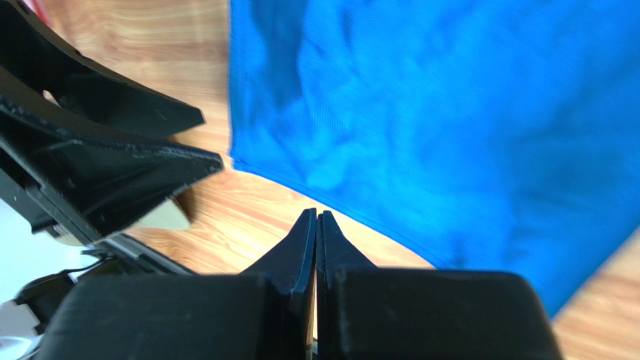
1. Tell me the distance from the viewpoint to the surface at (x=161, y=146). Measure in millimetres.
175 millimeters.
2. distance from the surface at (x=296, y=52) to the surface at (x=107, y=101)? Measure in millimetres.
124 millimeters.
3. Is the surface at (x=361, y=215) nearer the camera than the surface at (x=144, y=328) is? Yes or no?
No.
4. 400 millimeters — is the surface at (x=148, y=192) closer than that to the camera? Yes or no?
Yes.
